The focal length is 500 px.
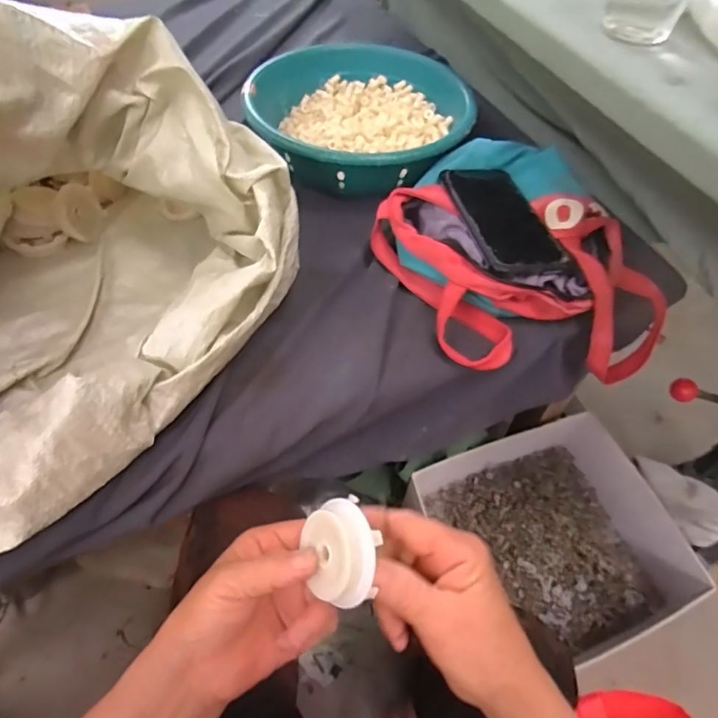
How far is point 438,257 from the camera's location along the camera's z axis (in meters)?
0.459

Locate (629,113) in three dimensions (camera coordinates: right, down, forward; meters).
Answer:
(0.214, -0.194, 0.393)

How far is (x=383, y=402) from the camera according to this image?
1.446 ft

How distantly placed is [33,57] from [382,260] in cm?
31.1

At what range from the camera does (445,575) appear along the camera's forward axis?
0.922 feet

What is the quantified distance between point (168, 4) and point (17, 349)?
0.776 m

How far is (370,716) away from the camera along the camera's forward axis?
707 millimetres

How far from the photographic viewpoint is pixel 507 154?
1.754 feet

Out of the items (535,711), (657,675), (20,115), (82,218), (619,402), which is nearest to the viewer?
(535,711)

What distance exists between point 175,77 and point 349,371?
0.871 feet

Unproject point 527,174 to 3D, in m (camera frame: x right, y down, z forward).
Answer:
(0.181, -0.198, 0.533)

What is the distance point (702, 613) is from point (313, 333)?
31.48 inches

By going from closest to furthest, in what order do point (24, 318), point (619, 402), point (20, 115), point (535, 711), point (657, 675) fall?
point (535, 711), point (20, 115), point (24, 318), point (657, 675), point (619, 402)

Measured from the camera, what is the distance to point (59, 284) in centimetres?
49.0

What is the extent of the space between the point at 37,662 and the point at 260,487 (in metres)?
0.546

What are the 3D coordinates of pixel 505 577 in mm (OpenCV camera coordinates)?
(193, 290, 656)

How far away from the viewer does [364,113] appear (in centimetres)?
62.7

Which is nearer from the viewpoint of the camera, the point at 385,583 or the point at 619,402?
the point at 385,583

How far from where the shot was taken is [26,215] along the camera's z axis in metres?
0.496

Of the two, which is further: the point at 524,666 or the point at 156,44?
the point at 156,44

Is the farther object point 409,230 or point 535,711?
point 409,230

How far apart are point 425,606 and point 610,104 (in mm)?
408

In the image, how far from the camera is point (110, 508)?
37.9 centimetres
